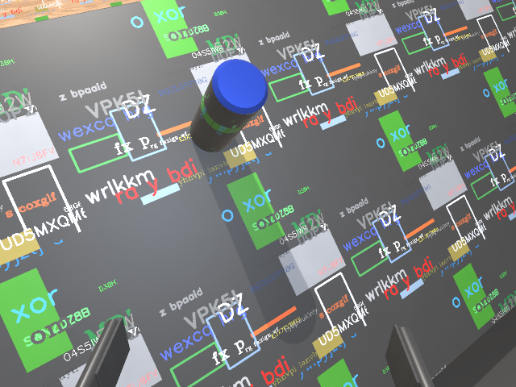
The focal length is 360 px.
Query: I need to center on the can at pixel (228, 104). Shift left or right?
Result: left
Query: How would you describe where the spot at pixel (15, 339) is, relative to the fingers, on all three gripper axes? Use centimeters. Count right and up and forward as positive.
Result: -23.5, -17.5, 13.9
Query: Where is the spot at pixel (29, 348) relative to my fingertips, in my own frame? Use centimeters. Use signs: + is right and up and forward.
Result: -22.3, -18.6, 13.6
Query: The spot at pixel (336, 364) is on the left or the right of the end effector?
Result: right
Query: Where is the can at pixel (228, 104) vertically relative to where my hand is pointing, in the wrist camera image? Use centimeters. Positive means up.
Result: 3.0
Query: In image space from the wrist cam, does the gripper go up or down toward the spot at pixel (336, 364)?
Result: down
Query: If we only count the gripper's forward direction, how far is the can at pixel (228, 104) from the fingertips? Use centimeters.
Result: 22.1
